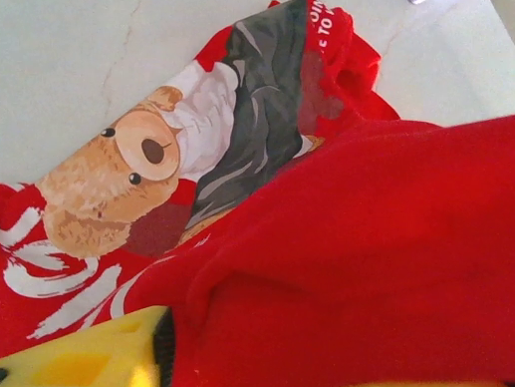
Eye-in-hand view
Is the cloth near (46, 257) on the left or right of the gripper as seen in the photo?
left
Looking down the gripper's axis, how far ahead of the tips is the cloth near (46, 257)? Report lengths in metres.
0.114
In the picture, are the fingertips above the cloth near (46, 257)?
no
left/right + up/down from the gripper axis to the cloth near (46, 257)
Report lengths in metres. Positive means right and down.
[-0.115, 0.066]
